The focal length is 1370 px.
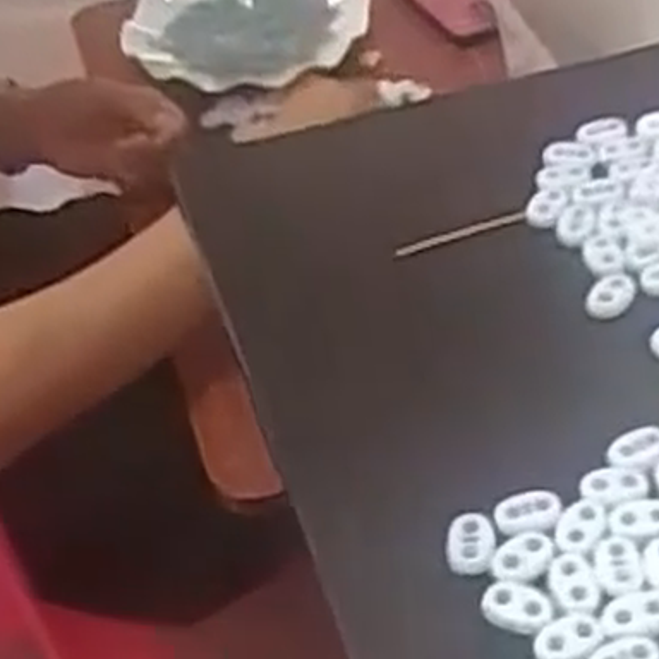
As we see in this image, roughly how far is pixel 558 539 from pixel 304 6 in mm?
788

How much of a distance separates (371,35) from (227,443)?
474 mm

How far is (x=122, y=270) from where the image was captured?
2.460 feet

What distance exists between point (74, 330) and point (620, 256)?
33.4 centimetres

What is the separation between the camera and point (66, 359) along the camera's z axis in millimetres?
747

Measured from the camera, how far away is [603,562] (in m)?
0.422

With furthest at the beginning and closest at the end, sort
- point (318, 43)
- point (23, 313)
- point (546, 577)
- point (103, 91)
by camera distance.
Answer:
point (318, 43), point (103, 91), point (23, 313), point (546, 577)

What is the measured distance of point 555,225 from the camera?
55.2cm

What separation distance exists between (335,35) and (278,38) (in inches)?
1.83

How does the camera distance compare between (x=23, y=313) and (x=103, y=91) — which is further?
(x=103, y=91)

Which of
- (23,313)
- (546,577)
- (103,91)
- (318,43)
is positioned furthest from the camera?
(318,43)

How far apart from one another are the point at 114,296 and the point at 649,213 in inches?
12.58

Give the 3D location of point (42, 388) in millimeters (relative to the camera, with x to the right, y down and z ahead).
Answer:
(-153, 32, 749)

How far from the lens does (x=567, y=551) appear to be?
16.76 inches

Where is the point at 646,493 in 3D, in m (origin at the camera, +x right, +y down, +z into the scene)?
(0.104, 0.054, 0.439)

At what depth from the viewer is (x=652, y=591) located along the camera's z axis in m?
0.411

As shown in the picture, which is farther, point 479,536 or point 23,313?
point 23,313

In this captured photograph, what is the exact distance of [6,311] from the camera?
75.5 cm

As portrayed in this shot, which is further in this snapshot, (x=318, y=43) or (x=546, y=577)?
(x=318, y=43)

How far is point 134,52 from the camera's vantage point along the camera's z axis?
3.666ft

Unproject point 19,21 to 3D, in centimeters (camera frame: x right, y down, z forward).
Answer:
(-31.7, -31.6, 145.8)

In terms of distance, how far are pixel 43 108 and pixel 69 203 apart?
191 millimetres

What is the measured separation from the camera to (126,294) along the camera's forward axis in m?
0.743
